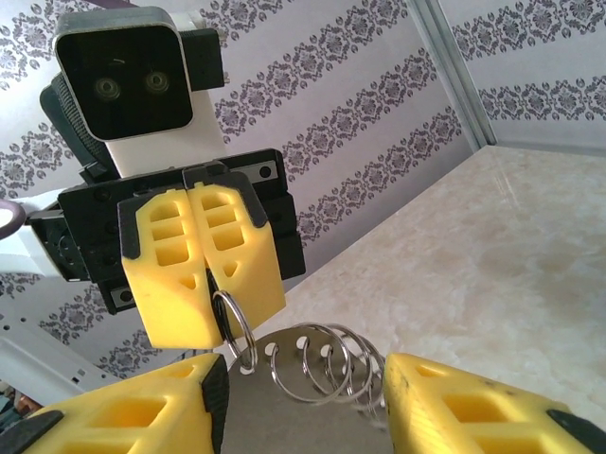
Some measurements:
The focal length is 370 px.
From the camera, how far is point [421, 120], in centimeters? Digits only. 78.2
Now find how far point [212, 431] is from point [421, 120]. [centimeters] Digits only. 80.0
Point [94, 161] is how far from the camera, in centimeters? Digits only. 23.8
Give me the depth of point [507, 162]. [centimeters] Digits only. 67.8
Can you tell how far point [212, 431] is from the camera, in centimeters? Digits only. 8.2
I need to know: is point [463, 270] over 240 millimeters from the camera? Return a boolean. True
